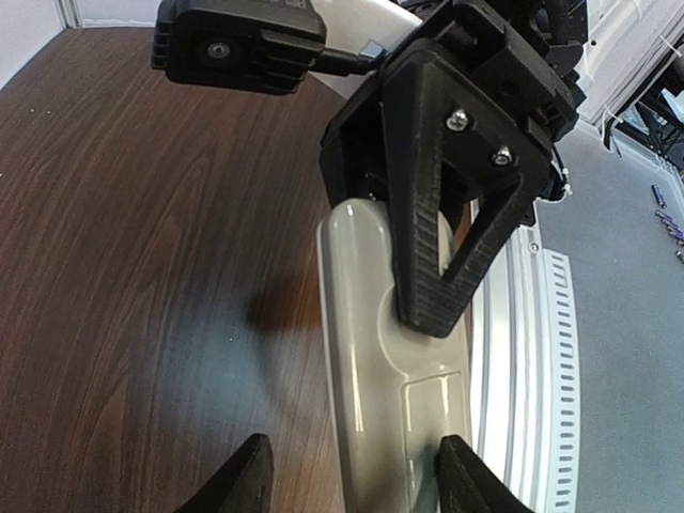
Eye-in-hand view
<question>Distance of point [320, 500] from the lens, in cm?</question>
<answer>approx. 21.9 cm</answer>
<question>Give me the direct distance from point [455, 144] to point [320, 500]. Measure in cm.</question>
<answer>approx. 24.0 cm</answer>
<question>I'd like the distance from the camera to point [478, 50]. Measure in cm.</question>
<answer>approx. 9.8 cm</answer>
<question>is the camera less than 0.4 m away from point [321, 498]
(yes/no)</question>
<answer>yes</answer>
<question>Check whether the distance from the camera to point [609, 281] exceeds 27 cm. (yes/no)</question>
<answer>yes</answer>
